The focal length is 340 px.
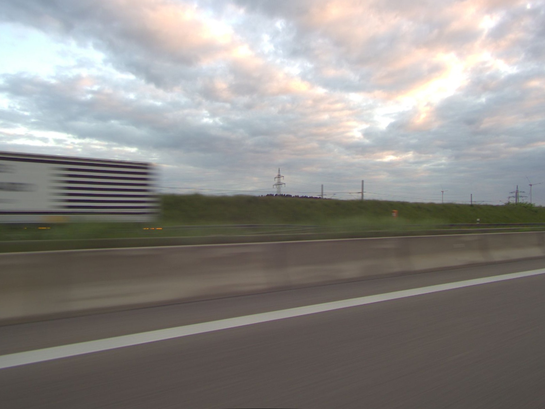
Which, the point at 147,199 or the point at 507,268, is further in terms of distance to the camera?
the point at 147,199

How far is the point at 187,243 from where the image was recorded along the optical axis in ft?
19.3

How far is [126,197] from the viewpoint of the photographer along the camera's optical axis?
16.0m

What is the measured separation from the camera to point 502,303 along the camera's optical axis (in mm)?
5565

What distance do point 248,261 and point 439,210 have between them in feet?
158

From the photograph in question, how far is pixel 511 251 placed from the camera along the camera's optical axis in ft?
34.5

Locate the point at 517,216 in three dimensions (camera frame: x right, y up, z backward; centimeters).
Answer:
(4123, -198, -5755)

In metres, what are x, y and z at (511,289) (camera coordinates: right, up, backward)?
(4.56, -1.56, -6.53)

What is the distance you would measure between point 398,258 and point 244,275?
4002 mm

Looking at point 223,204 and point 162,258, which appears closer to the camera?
point 162,258

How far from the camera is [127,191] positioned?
52.7ft

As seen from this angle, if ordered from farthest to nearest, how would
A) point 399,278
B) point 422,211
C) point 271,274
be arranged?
point 422,211 → point 399,278 → point 271,274

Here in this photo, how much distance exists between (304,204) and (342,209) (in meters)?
4.94

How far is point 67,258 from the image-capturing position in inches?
175

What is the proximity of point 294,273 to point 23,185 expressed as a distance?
44.2 feet

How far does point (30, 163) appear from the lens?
1406 centimetres

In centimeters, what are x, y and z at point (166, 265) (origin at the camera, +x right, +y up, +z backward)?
(-164, -91, -512)

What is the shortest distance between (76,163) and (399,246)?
14.0 m

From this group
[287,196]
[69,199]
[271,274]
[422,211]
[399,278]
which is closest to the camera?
[271,274]

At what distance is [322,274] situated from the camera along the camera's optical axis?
6.55m

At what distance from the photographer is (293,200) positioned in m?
36.7

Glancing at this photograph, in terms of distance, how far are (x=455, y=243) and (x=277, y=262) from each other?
5.67 metres

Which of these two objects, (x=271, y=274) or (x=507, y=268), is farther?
(x=507, y=268)
